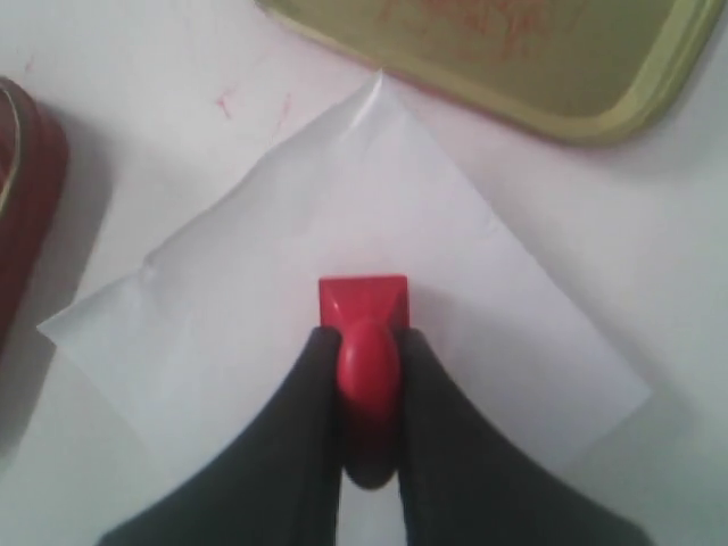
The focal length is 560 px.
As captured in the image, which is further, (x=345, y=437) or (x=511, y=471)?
(x=345, y=437)

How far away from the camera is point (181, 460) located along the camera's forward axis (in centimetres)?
17.2

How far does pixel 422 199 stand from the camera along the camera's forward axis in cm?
17.5

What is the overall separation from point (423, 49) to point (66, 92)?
0.12 meters

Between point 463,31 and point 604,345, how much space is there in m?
0.11

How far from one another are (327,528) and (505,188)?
0.12 metres

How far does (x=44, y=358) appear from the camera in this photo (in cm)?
17.8

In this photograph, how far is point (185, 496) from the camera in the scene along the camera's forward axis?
65 mm

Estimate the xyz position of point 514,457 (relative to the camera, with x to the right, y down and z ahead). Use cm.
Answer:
(2.0, 2.7, 7.3)

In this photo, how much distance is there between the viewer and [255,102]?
18.5cm

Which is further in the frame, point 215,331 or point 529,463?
point 215,331

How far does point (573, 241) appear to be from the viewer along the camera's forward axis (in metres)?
0.17

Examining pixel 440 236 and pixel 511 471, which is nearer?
pixel 511 471

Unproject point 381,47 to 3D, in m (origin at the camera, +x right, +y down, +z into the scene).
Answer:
(0.006, -0.064, 0.180)

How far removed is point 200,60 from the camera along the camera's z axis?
0.617 feet

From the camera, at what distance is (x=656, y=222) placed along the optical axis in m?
0.17

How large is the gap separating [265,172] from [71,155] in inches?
2.57
